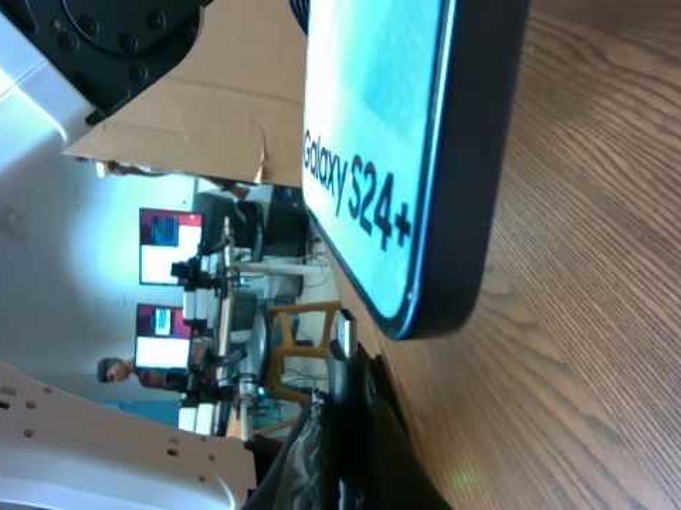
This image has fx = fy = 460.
Could you work out the distance between pixel column 532, row 388 and pixel column 546, row 165, in cm? Roughly is fine.
14 centimeters

Looking at this photo, what's the depth of pixel column 532, row 388, in cm? Roughly is fine.
28 centimeters

How far away from the viewer does pixel column 344, row 210 sit, in cm? Roughly is fine.
7 centimeters

